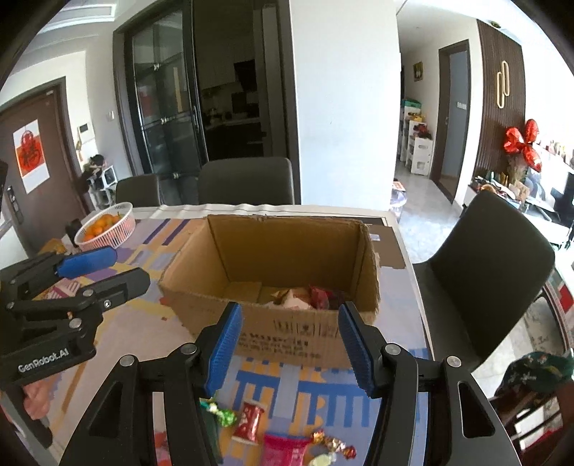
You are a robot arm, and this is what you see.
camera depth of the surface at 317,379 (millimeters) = 261
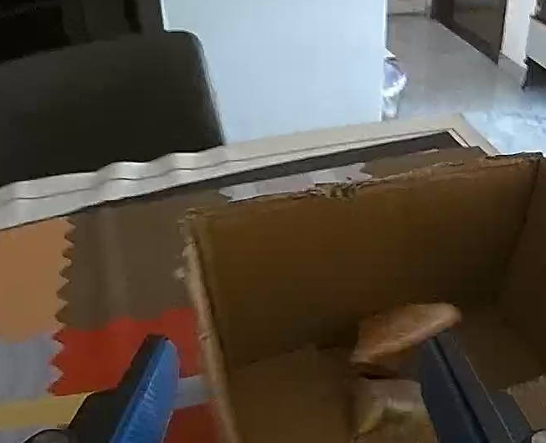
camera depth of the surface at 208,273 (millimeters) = 296
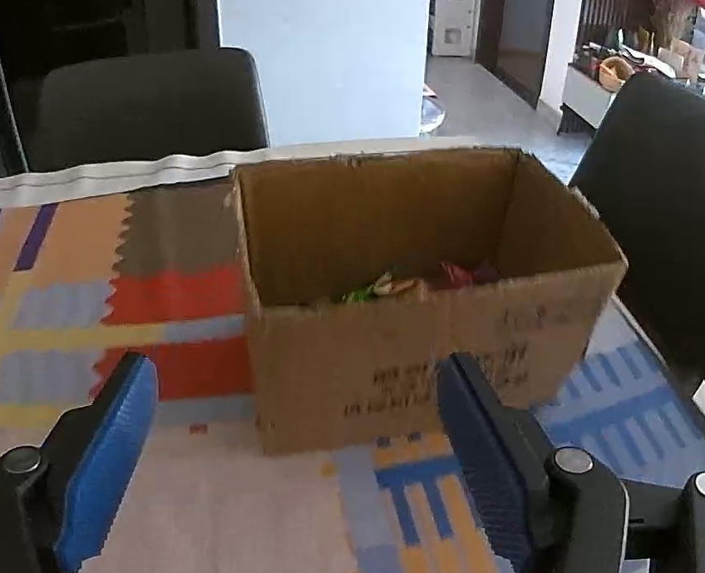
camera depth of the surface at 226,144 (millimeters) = 757
